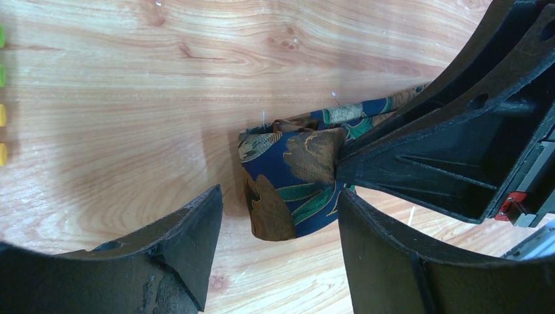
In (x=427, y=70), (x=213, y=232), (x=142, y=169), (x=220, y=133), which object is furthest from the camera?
(x=427, y=70)

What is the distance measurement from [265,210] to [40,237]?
4.12 inches

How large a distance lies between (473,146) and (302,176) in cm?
8.7

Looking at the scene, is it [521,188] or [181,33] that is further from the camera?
[181,33]

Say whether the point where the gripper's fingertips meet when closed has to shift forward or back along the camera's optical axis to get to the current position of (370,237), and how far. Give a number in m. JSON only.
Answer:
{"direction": "back", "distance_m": 0.054}

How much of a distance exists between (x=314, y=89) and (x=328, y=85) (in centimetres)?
1.6

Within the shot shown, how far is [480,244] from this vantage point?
394 mm

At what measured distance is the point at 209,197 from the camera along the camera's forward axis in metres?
0.12

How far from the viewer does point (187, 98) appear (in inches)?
6.39

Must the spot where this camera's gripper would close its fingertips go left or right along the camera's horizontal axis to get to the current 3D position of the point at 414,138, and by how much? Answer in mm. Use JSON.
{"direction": "right", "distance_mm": 68}

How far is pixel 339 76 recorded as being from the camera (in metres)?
0.23

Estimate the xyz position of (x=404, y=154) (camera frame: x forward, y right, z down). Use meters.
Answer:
(0.149, 0.064, -0.003)

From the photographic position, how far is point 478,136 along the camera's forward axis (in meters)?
0.14

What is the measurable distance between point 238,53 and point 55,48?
0.09m

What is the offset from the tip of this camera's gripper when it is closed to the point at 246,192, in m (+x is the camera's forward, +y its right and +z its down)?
(0.012, -0.019, 0.002)

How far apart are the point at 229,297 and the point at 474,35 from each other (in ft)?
0.68

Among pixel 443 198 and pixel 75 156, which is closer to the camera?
pixel 75 156

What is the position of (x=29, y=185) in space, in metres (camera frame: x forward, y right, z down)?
(0.125, -0.113, 0.012)

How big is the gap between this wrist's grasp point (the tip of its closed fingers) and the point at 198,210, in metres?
0.05

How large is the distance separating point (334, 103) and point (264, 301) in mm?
157

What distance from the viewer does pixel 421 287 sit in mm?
61

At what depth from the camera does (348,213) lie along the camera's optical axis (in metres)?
0.12

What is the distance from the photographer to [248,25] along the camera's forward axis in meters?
0.18

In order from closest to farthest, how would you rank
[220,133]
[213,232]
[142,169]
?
[213,232]
[142,169]
[220,133]

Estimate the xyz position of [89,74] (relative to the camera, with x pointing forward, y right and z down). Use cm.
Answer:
(13.6, -9.3, -4.1)

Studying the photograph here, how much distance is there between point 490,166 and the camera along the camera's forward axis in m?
0.14
